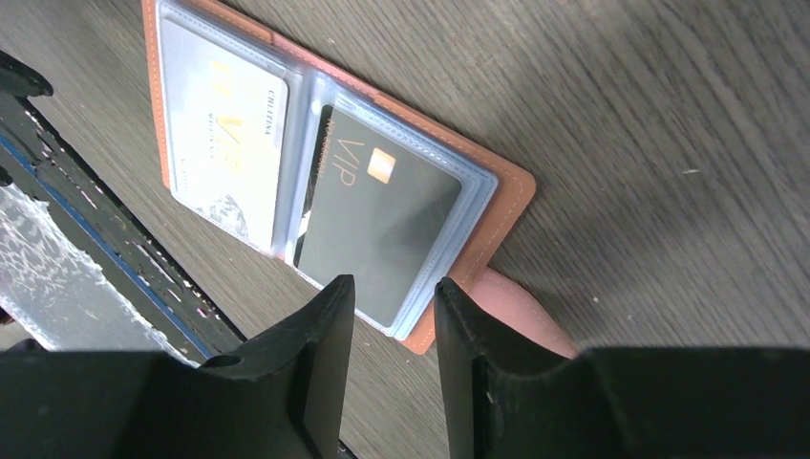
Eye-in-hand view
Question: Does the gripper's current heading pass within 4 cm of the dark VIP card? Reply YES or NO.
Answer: YES.

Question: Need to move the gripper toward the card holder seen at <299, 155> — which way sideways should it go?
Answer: left

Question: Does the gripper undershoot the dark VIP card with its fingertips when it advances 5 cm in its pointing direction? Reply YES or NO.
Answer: NO.

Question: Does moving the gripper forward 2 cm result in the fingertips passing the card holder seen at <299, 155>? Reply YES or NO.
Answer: NO.

